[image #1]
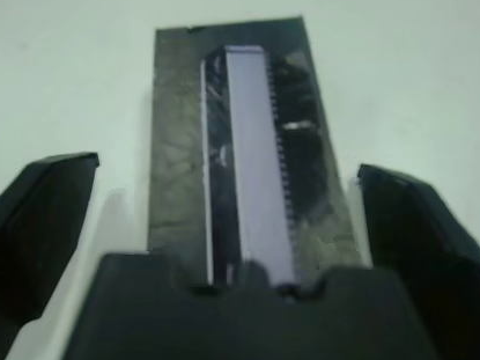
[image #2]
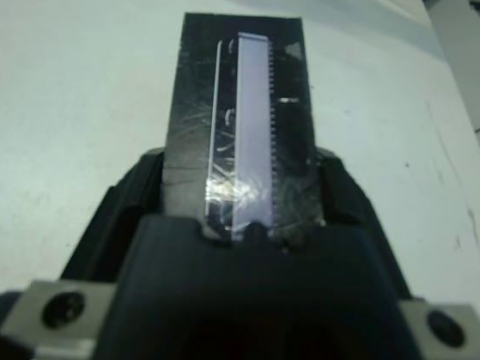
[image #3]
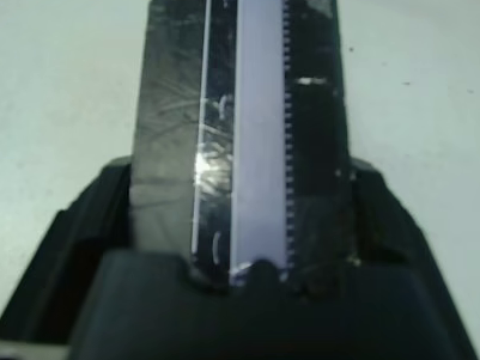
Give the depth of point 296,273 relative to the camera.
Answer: Approximately 8.5 cm
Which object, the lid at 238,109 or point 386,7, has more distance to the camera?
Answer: Point 386,7
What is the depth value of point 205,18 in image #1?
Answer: Approximately 17.5 cm
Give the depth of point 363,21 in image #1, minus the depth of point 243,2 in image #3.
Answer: 5.9 cm
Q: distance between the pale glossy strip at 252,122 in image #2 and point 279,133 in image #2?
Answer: Approximately 1.1 cm
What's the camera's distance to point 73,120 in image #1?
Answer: Approximately 15.1 cm
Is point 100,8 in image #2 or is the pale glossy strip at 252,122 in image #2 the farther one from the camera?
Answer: Point 100,8 in image #2
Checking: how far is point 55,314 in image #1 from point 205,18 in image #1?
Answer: Approximately 14.9 cm
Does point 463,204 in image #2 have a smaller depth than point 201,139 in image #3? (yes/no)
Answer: No
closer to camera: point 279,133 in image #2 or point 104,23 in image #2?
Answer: Point 279,133 in image #2
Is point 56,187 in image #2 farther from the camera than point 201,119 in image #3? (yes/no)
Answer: Yes
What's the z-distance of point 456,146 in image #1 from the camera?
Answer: Approximately 13.8 cm
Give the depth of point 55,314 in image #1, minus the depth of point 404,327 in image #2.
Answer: 6.5 cm
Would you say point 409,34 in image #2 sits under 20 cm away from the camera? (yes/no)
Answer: No
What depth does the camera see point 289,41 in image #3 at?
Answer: Approximately 10.9 cm
